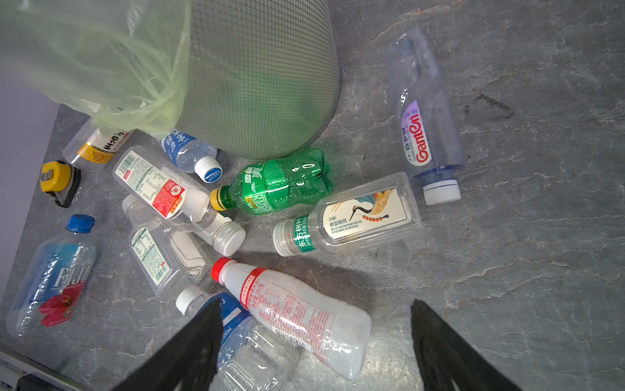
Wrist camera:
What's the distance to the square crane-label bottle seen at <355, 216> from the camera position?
I'd estimate 21 centimeters.
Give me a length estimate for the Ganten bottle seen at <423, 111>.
Somewhere around 18 centimeters.
